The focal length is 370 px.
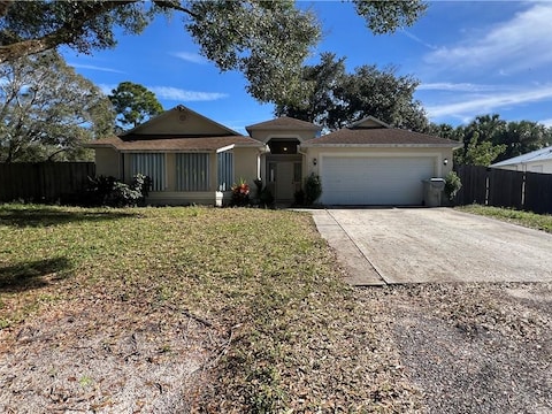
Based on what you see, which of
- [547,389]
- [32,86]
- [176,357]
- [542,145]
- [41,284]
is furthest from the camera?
[542,145]

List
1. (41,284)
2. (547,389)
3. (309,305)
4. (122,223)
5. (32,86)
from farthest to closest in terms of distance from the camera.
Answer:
(32,86) → (122,223) → (41,284) → (309,305) → (547,389)

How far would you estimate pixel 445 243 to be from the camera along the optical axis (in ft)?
23.0

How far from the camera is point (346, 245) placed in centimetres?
688

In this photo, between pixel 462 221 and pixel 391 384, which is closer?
pixel 391 384

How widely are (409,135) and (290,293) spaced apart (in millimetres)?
12866

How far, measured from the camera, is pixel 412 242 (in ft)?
23.5

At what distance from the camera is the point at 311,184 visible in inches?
558

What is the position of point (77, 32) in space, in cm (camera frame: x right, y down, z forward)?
(-495, -437, 957)

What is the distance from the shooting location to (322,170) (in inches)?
577

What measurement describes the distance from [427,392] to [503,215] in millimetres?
10752

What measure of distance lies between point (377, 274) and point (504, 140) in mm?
40489

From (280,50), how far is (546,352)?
8.47 m

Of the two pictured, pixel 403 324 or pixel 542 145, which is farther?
pixel 542 145

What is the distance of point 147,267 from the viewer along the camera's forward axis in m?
5.42

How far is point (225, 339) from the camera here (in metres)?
3.25

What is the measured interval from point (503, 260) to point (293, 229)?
14.4 feet

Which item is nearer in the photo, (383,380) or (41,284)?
(383,380)

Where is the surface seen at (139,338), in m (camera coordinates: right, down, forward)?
(-1.20, 1.17, 3.35)

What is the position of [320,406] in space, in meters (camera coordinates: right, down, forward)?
(0.28, 1.24, 2.27)

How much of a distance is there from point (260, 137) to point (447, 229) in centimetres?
1171

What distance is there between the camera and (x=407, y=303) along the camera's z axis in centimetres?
395

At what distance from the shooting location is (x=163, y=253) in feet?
20.4
